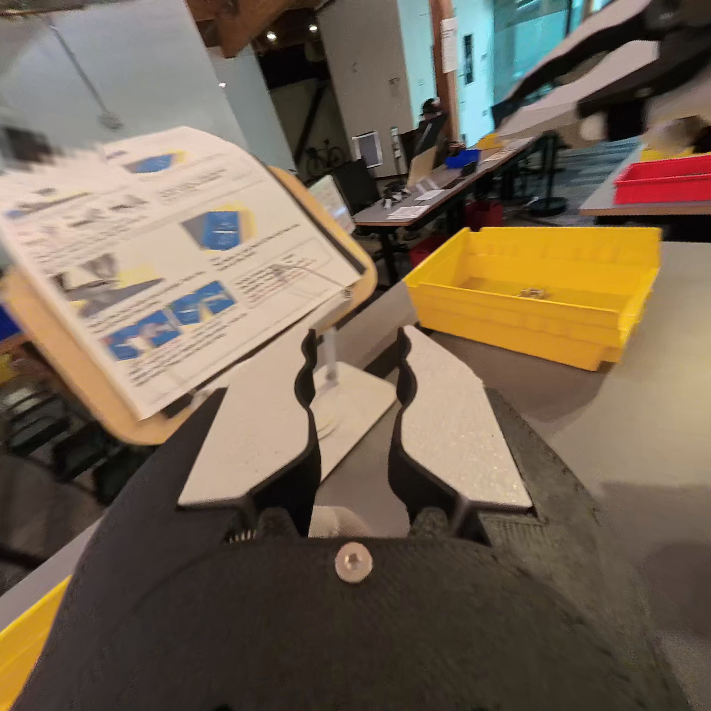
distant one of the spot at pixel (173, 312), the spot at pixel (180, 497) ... The spot at pixel (173, 312).
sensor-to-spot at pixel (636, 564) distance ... 24.2 cm.
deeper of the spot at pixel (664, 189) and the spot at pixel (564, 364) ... The spot at pixel (664, 189).
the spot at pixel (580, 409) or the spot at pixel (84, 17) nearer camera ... The spot at pixel (580, 409).
